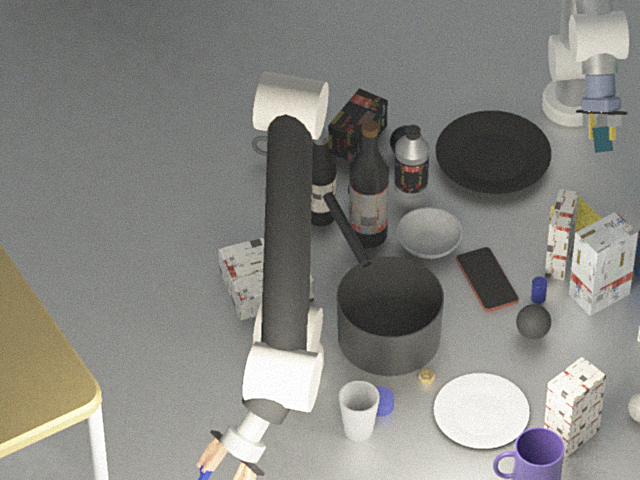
Query: depth of the box @ (x=602, y=263)
I need it in meters.
Result: ~4.84 meters
Query: How far does the camera sit from the surface at (x=23, y=284)? I need it in meters.
Result: ~4.39 meters
Query: depth of the phone @ (x=487, y=279)
I need it in meters.
Result: ~4.99 meters
Query: How much distance separates the camera from the mug @ (x=534, y=456)? I need it in meters.
Result: ~4.68 meters
Query: Measure how far the cup @ (x=358, y=409) and the surface at (x=347, y=225) are from each other. I need it in meters.
Result: ~0.38 meters
Query: Quick check: how far is the phone @ (x=487, y=279) from the mug @ (x=534, y=456)? I need it in meters.
Result: ~0.45 meters
Query: In this picture, how far from the camera is the cup @ (x=358, y=409)? I need it in meters.
Result: ~4.76 meters
